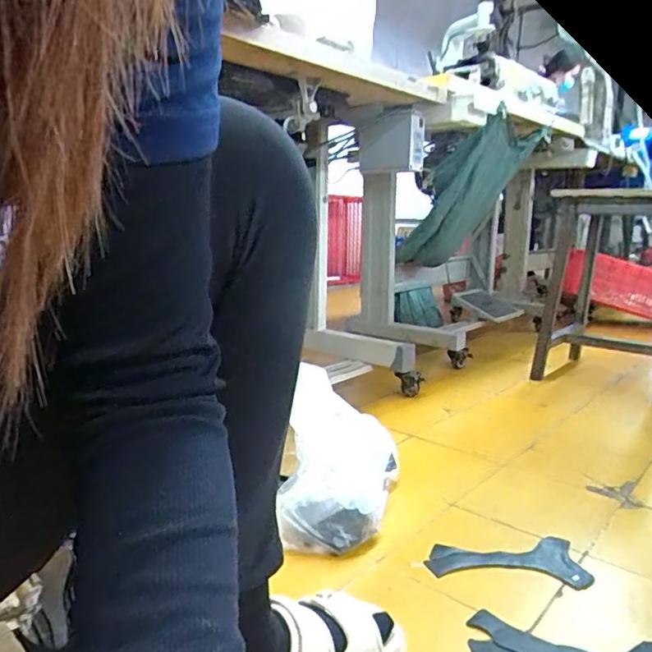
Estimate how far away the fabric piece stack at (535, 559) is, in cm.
74.2
